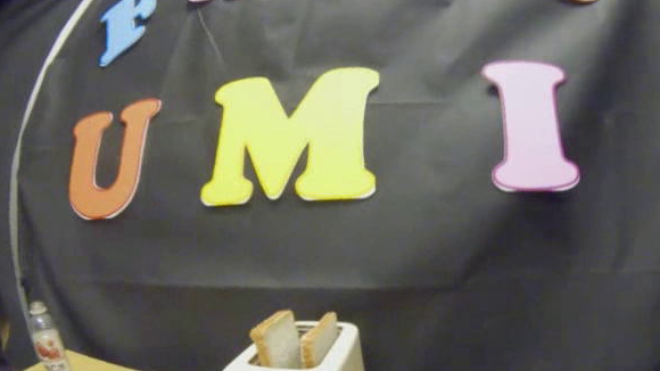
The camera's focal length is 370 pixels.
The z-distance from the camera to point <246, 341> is 65 centimetres.
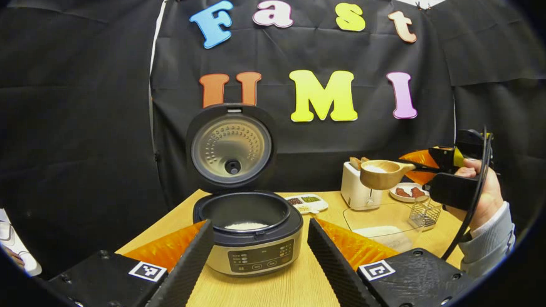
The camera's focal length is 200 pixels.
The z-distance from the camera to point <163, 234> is 45 centimetres.
